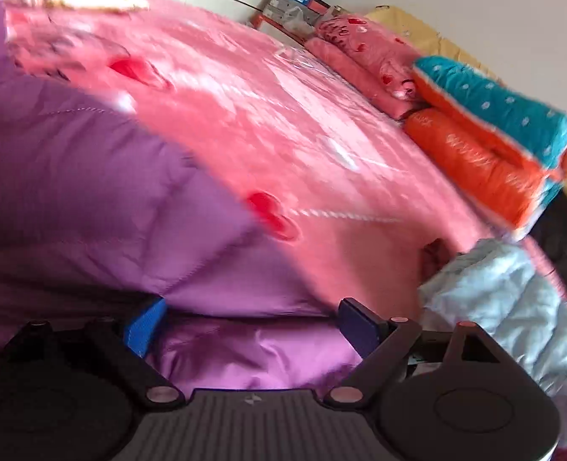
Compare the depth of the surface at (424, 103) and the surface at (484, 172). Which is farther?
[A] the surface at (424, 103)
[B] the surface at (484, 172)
[A]
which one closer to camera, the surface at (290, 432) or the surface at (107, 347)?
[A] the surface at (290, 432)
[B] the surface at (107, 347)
[A]
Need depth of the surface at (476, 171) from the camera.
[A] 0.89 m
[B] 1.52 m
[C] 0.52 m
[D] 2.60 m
[A]
